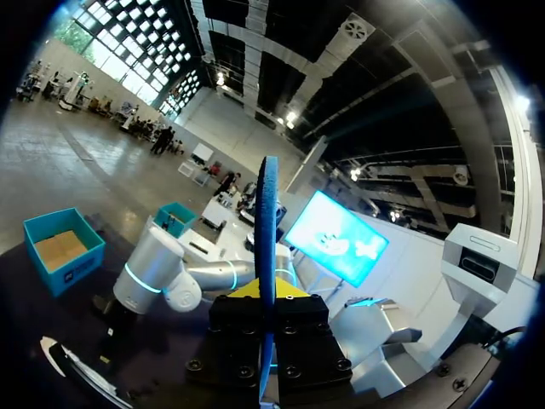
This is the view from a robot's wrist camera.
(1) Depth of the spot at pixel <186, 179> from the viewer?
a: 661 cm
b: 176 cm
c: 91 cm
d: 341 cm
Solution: a
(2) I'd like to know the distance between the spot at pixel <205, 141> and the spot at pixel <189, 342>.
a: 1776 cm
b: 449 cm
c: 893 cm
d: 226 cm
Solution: c
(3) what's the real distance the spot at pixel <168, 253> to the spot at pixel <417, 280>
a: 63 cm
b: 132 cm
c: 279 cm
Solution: c
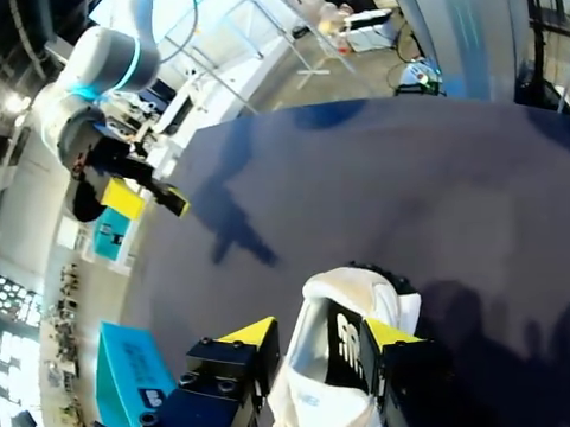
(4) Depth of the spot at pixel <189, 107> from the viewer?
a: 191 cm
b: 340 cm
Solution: b
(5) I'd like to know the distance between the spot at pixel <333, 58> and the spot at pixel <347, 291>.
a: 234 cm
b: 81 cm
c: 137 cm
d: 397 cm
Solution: a
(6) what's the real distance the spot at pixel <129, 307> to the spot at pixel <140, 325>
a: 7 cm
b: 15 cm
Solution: b
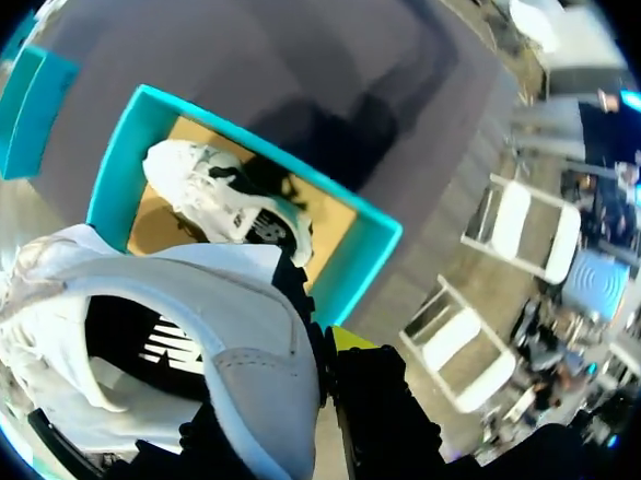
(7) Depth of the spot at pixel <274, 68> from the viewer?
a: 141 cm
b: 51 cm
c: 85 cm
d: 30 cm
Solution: d
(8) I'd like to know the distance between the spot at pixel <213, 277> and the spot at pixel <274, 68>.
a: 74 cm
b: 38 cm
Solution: b
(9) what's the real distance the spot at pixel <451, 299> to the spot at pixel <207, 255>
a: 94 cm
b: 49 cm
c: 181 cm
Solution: c
